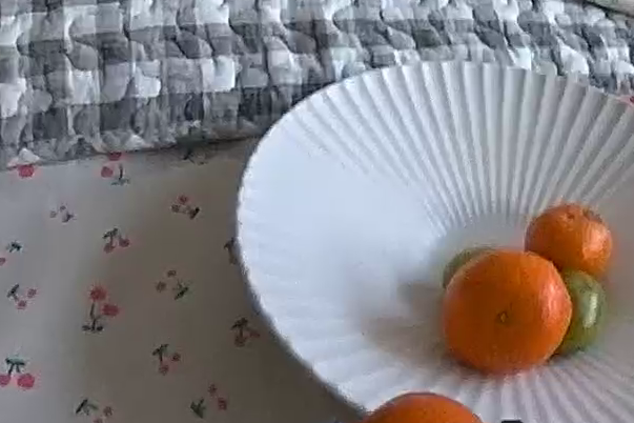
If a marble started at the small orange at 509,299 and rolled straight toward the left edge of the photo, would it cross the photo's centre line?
yes
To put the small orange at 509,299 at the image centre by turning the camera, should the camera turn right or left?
right
